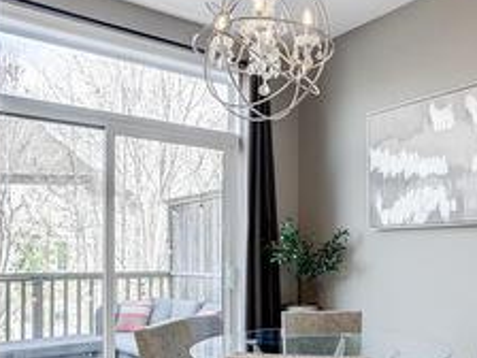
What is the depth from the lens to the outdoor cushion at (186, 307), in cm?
395.5
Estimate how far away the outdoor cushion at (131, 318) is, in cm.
369.6
